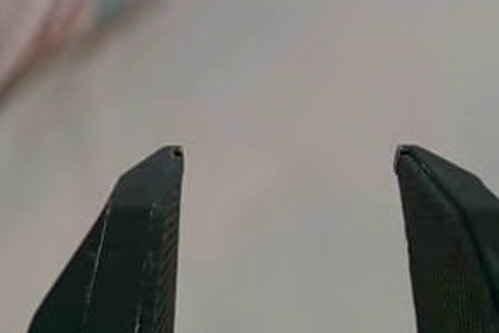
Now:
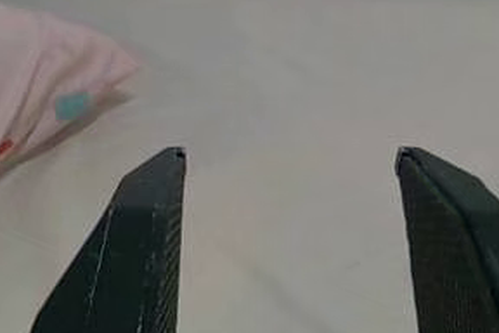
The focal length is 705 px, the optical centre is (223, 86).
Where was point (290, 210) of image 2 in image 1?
[330, 89]
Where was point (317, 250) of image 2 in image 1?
[357, 126]
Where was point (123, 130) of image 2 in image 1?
[164, 22]
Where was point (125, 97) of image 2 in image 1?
out of view
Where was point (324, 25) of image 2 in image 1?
out of view
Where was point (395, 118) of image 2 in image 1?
out of view
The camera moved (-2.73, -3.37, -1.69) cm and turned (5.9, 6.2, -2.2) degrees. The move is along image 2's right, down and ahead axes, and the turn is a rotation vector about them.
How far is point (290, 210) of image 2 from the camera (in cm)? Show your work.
In image 1: (330, 89)
Lens distortion: small
With the camera's turn undone = (330, 89) rotated by (-5.9, -6.2, 2.2) degrees = (252, 164)
Parallax in y = 164 − 210 = -46 px
Pixels from centre = 164 − 86 = 78 px
Depth = (focal length × move down − pixels from centre × move ahead) / parallax = (705 × (-3.37) − 78 × (-1.69)) / (-46) = (-2375.85 − (-131.82)) / (-46) = -2244.03 / (-46) = 48.8 cm
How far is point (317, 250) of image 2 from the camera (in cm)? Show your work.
In image 1: (357, 126)
Lens distortion: small
With the camera's turn undone = (357, 126) rotated by (-5.9, -6.2, 2.2) degrees = (277, 202)
Parallax in y = 202 − 250 = -48 px
Pixels from centre = 202 − 86 = 116 px
Depth = (focal length × move down − pixels from centre × move ahead) / parallax = (705 × (-3.37) − 116 × (-1.69)) / (-48) = (-2375.85 − (-196.04)) / (-48) = -2179.81 / (-48) = 45.4 cm
